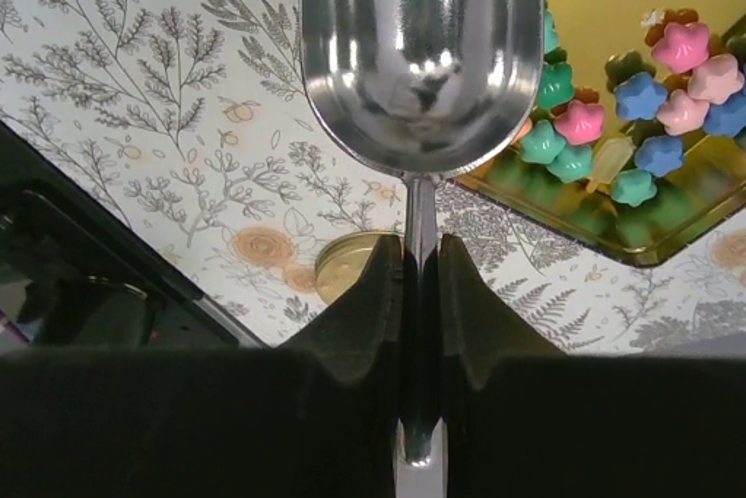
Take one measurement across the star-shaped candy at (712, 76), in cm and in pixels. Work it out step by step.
Real span ≈ 2.0 cm
Edges: (702, 62), (728, 98)
Span in the image = √((728 − 702)² + (98 − 62)²) = 44 px
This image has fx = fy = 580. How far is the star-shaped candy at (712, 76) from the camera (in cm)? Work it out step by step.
Distance from the camera = focal length × real span ÷ span in the image = 580 × 2.0 ÷ 44 = 26.4 cm
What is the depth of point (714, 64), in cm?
24.7
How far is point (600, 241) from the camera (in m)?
0.283
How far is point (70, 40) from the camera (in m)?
0.253
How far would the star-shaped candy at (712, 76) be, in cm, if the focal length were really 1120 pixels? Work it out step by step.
Distance from the camera = focal length × real span ÷ span in the image = 1120 × 2.0 ÷ 44 = 50.9 cm
